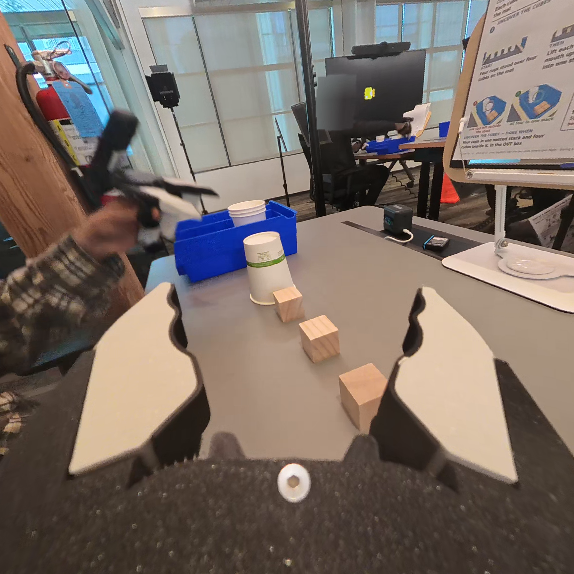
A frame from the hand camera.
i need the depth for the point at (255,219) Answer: 631 mm
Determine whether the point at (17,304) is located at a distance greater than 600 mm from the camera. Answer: nope
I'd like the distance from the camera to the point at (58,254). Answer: 398 mm
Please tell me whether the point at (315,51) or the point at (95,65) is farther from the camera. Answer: the point at (315,51)
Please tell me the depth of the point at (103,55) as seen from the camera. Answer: 3717 mm
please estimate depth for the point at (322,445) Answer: 241 mm
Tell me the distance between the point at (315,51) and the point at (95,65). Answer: 3409 mm
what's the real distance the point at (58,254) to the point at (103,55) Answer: 4888 mm
